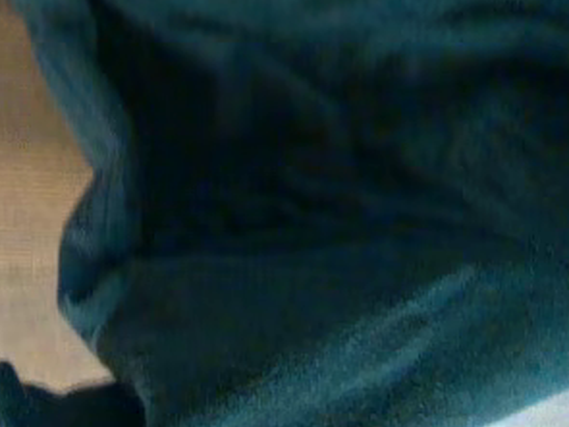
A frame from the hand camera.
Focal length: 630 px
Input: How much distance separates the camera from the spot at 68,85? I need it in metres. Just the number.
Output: 0.228
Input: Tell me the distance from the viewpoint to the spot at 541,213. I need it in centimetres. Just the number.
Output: 30.4
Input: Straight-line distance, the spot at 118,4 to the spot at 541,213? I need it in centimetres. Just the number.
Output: 20.3
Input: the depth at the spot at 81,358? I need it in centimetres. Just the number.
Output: 26.3
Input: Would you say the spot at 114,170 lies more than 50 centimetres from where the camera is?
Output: No.
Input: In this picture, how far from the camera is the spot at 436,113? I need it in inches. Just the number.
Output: 11.8
